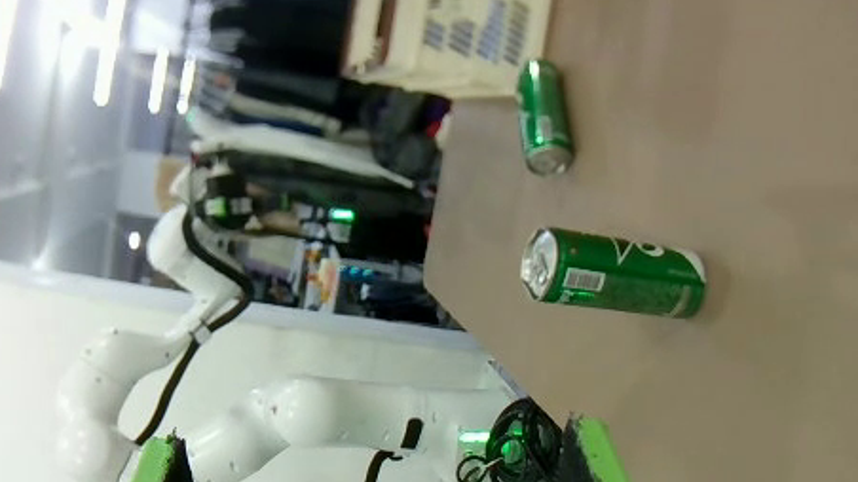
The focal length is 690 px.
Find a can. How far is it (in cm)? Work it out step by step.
Location: (568, 268)
Edge pixels: (608, 308), (618, 238)
Span in the image = √((618 - 608)² + (308 - 238)²) = 71 px
True span ≈ 4.8 cm
Distance = focal length · true span / span in the image = 690 · 4.8 / 71 = 46.6 cm
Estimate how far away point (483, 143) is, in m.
1.006
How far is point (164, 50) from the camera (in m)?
4.371
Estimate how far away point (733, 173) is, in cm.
43.8
